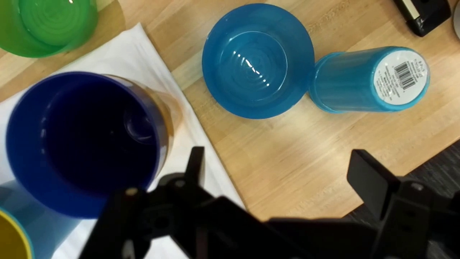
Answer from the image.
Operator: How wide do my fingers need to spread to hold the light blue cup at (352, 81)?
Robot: I'd estimate 5.5 centimetres.
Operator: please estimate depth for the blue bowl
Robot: About 32.4 centimetres from the camera.
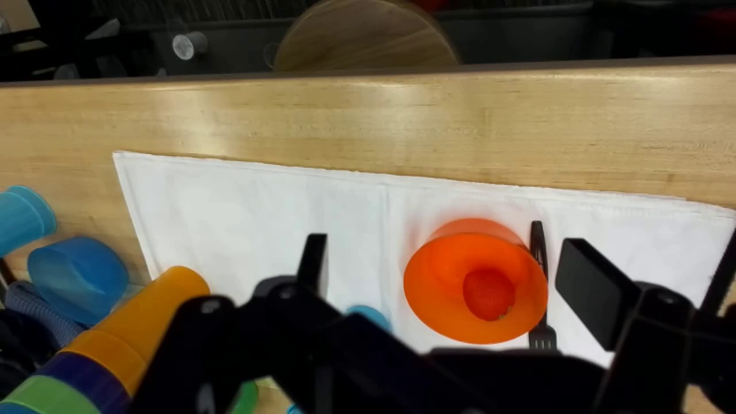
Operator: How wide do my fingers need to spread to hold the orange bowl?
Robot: I'd estimate 11.8 centimetres.
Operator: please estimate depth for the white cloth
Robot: About 44.8 centimetres from the camera.
